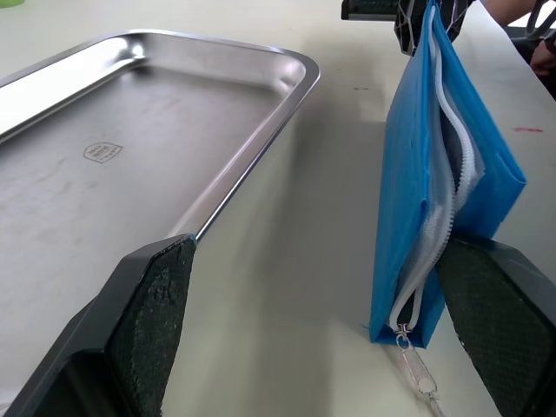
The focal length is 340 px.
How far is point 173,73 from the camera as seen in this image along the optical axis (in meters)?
0.319

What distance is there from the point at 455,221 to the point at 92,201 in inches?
7.55

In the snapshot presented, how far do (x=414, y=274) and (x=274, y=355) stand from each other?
0.068 metres

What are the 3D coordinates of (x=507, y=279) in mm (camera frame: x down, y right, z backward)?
(14, 45, -68)

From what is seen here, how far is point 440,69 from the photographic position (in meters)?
0.123

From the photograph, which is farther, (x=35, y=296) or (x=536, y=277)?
(x=35, y=296)

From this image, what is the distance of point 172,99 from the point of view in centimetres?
28.7

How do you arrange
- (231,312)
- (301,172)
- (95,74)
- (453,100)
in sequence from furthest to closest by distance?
(95,74), (301,172), (231,312), (453,100)

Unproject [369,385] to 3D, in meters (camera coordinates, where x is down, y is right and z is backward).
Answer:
(0.066, 0.034, -0.127)

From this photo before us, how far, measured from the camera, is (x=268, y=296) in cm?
15.3

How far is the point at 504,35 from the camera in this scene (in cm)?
37.6

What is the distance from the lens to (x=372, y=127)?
0.814 ft

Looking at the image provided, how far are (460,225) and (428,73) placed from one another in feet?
0.212

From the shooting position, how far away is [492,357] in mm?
71

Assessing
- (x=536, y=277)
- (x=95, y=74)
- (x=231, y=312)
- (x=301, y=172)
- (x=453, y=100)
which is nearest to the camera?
(x=536, y=277)

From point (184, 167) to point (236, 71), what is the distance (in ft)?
0.391

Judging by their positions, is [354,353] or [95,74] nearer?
[354,353]

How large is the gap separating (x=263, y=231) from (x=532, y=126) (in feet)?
0.711

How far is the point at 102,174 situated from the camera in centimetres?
22.0

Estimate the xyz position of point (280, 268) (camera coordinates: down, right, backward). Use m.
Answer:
(0.029, 0.000, -0.163)

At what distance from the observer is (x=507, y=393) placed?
0.218ft

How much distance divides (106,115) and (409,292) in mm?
264

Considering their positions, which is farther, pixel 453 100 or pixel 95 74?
pixel 95 74
